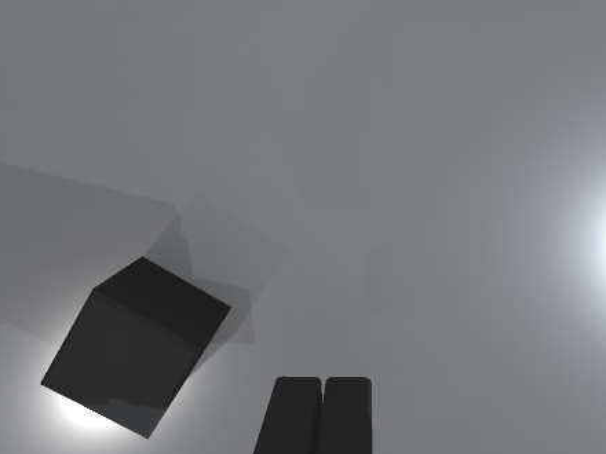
Question: The block right of the gripper?
A) Yes B) No
Answer: B

Question: Pixel (508, 167) right of the gripper?
A) No B) Yes
Answer: B

Question: What forward distance along the approach axis separates the fingertips from pixel (508, 167)?
A) 37 mm B) 22 mm
Answer: A

